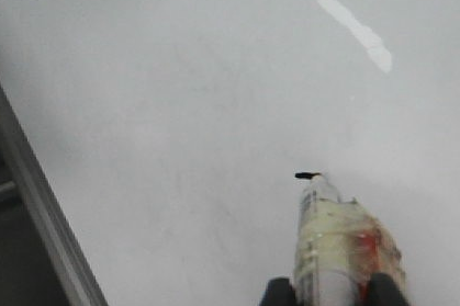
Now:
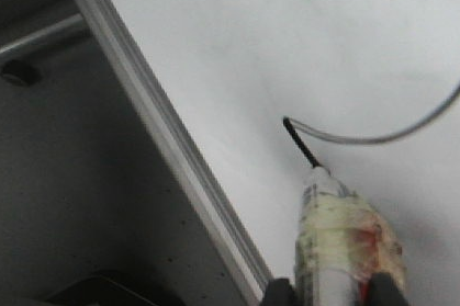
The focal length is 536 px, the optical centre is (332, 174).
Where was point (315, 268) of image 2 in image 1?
moved
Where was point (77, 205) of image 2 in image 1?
out of view
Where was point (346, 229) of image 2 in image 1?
moved
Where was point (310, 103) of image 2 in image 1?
[225, 294]
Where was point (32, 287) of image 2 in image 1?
out of view
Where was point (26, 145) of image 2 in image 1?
out of view
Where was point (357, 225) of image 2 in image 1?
moved
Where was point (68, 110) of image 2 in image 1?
[11, 270]
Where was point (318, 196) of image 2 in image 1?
moved
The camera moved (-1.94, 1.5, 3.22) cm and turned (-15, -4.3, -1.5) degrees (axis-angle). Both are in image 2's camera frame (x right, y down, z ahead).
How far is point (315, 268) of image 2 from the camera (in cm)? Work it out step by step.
In image 1: it moved, so can't triangulate
Depth by eye: about 12.0 cm
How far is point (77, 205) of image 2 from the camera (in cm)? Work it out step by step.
In image 1: out of view, so can't triangulate
Depth by eye: about 116.8 cm
